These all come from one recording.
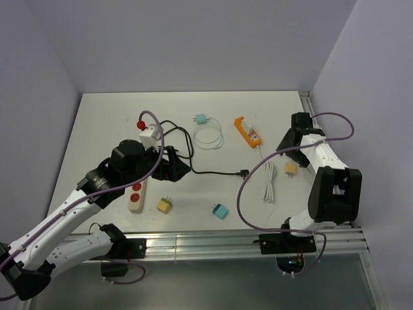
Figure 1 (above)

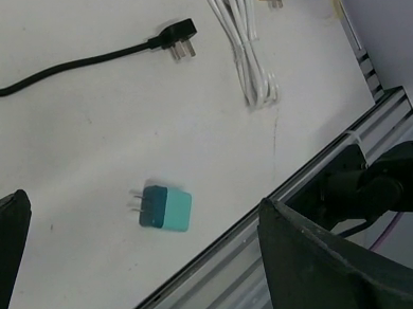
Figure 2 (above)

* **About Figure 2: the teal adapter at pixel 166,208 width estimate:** 5.0 cm.
